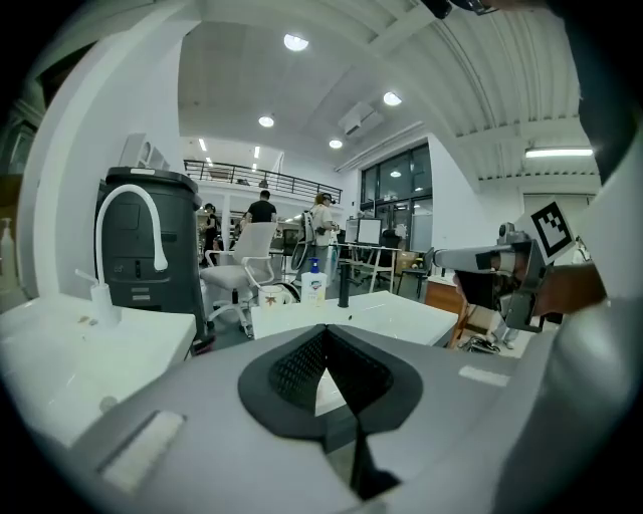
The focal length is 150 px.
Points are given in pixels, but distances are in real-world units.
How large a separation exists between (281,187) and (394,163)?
4.306 metres

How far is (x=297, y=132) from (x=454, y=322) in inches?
249.52

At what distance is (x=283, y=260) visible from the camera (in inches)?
144.98

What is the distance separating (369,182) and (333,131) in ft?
8.142

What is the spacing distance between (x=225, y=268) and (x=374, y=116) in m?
5.607

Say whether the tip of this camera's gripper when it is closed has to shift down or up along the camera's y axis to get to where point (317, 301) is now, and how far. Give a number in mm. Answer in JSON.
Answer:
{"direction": "down", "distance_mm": 113}

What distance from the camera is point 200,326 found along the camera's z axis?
2.279 ft

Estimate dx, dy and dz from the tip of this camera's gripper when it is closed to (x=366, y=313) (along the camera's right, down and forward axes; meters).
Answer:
(0.151, 0.169, 0.427)

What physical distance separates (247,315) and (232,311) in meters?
0.261

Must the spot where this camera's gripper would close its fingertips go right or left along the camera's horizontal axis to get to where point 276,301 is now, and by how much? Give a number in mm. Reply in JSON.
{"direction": "left", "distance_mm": 150}

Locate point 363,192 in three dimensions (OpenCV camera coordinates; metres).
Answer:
(1.699, -2.706, 6.170)

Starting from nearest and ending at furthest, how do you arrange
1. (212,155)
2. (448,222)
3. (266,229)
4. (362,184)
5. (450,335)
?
(450,335)
(266,229)
(448,222)
(212,155)
(362,184)

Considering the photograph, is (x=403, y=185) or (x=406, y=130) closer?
(x=406, y=130)

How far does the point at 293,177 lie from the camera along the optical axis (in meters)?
5.575

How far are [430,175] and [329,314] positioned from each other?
16.998 ft

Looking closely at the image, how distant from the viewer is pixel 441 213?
10.910ft

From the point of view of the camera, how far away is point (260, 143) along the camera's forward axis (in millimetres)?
4692

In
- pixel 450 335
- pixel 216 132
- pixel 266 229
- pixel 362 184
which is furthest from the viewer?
pixel 362 184

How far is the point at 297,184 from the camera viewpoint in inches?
225.95

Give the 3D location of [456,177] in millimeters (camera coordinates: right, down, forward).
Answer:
(3374, -1977, 2867)

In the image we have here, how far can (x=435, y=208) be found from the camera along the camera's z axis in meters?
3.462

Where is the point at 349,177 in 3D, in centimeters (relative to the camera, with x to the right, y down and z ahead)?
(112.5, -345.8, 627.1)

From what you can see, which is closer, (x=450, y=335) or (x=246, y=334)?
(x=450, y=335)

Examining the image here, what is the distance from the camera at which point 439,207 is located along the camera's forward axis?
3.365 m

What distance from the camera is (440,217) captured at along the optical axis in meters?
3.362

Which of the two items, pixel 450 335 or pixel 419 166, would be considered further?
pixel 419 166

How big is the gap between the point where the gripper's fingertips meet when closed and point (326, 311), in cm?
45.2
